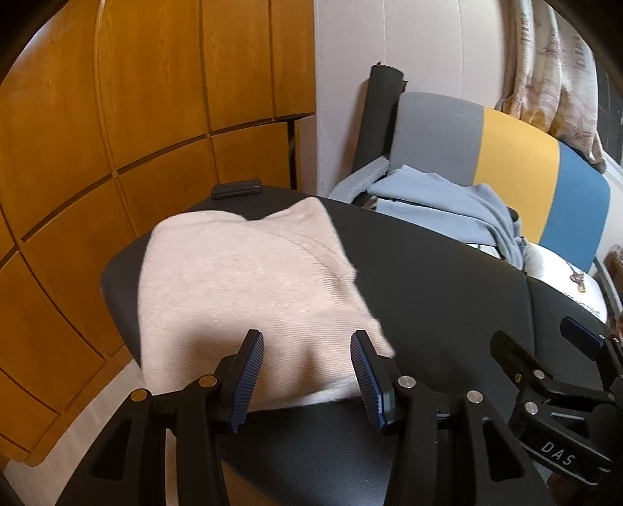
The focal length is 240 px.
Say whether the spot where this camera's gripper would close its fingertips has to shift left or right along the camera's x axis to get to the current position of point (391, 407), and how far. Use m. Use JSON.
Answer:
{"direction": "right", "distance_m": 0.028}

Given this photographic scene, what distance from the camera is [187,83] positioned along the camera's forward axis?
1.802 ft

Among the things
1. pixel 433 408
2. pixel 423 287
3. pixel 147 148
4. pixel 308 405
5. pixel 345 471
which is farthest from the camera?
pixel 147 148

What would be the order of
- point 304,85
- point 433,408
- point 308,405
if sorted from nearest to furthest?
point 433,408 → point 308,405 → point 304,85

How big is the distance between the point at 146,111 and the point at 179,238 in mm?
620

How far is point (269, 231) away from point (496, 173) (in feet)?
3.10

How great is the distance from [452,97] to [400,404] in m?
1.16

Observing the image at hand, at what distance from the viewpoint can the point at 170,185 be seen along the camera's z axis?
690mm

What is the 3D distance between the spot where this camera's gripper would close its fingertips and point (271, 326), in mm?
85

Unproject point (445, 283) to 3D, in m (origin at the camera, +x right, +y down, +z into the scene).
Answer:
(0.237, 0.021, 0.360)

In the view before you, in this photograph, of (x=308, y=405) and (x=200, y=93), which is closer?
(x=308, y=405)

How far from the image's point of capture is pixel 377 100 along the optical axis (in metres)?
0.87

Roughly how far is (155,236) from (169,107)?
0.62 m

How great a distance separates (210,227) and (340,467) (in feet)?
0.97

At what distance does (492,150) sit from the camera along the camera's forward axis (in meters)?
0.64

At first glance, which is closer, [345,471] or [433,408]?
[433,408]

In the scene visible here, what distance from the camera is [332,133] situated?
1.26 meters

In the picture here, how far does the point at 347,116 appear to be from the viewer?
1139 mm

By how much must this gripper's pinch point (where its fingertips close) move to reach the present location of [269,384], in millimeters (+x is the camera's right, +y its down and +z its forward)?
(-29, 56, 45)

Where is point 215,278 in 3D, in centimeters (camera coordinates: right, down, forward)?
(-8.5, 0.7, 21.4)

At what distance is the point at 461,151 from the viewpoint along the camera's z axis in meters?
0.72

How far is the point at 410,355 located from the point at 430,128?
0.93 meters

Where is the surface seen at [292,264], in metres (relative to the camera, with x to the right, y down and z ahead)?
(-0.014, -0.007, 0.236)

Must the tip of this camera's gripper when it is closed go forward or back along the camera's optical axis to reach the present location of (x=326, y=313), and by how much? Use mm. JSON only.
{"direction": "forward", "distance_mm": 86}

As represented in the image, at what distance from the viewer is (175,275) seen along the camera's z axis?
21.0cm

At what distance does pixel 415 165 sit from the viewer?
85.4 centimetres

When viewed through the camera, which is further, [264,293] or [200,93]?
[200,93]
